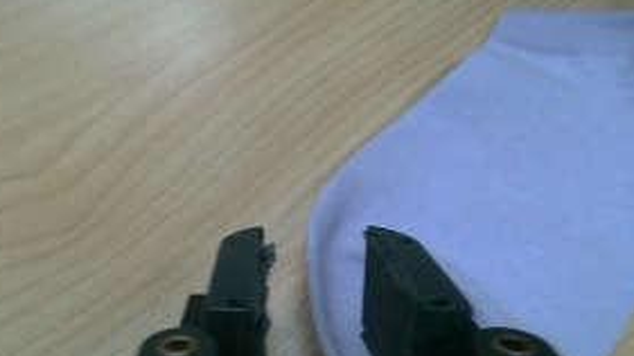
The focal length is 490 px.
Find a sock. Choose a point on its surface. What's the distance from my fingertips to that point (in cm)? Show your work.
Where the fingertips would meet: pixel (285, 220), depth ≈ 10.8 cm
Sock: pixel (553, 197), depth ≈ 13.0 cm
Forward = object depth - fingertip depth = 13.0 - 10.8 = 2.2 cm
Right of the fingertips ≈ 7.3 cm
Down from the fingertips ≈ -0.7 cm
Straight-line distance = sqrt(forward^2 + right^2 + down^2) = sqrt(2.2^2 + 7.3^2 + (-0.7)^2) = 7.7 cm
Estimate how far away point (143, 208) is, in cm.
14.5
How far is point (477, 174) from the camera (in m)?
0.137
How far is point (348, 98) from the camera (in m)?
0.167
